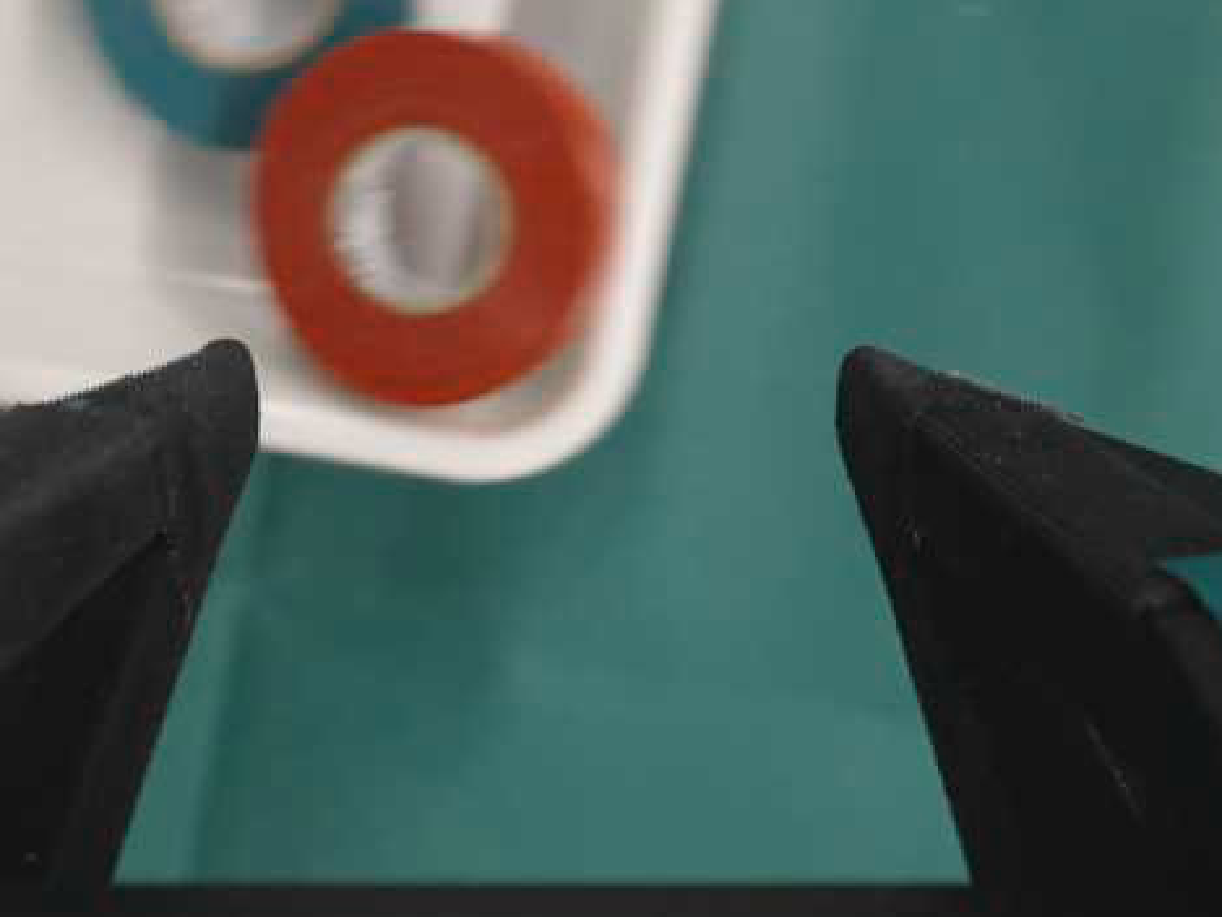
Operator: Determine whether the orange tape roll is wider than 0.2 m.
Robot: no
